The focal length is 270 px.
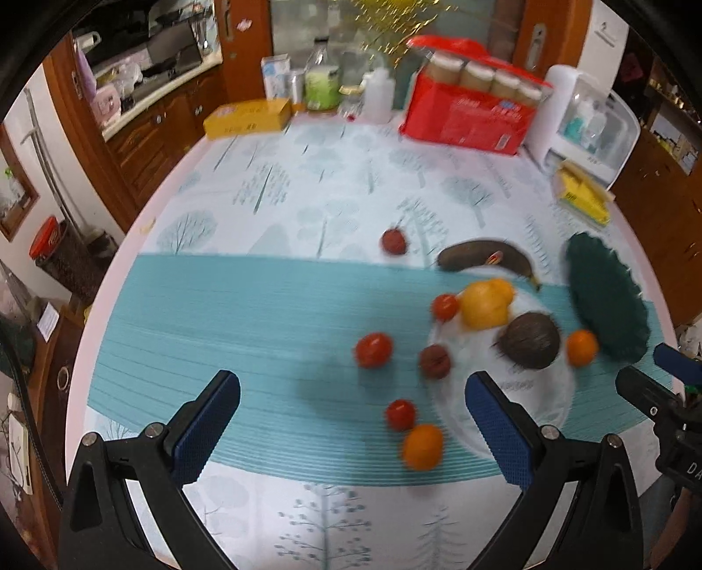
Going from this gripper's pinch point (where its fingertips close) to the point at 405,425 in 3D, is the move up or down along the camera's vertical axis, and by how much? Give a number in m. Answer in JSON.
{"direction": "down", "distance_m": 0.070}

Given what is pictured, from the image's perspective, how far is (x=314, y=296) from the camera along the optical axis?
0.910ft

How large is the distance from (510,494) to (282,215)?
42.2cm

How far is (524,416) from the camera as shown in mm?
72

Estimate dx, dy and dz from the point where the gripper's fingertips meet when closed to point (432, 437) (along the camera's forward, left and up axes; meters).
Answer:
(0.052, -0.065, -0.075)

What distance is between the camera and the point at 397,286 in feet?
0.94

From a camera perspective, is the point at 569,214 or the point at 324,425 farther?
the point at 569,214

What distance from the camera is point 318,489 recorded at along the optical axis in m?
0.18

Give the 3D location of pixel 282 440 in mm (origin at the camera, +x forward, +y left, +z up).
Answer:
(205, 58, -125)

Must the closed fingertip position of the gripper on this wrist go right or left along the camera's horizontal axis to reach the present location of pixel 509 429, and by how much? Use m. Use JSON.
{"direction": "right", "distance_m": 0.053}

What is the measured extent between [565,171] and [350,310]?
21.43 inches

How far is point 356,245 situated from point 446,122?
1.084ft

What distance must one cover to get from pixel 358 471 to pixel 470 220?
344 millimetres

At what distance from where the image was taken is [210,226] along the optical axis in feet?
1.07

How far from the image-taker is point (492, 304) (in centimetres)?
22.9

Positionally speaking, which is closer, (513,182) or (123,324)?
(123,324)

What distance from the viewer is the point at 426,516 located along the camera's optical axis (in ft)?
0.57

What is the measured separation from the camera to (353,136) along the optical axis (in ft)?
1.50

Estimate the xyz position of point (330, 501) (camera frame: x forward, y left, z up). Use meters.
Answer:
(0.180, 0.016, -0.173)

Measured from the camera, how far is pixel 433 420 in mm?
219

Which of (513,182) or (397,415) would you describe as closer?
(397,415)

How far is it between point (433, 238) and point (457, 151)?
10.98 inches

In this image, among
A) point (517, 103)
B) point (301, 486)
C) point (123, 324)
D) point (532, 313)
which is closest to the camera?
point (301, 486)

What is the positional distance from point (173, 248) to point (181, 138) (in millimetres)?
1478

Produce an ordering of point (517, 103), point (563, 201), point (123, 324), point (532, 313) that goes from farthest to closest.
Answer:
point (563, 201) > point (517, 103) > point (123, 324) > point (532, 313)

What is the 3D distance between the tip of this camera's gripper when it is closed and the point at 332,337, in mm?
127

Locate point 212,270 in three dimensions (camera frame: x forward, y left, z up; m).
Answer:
(0.289, 0.162, 0.032)
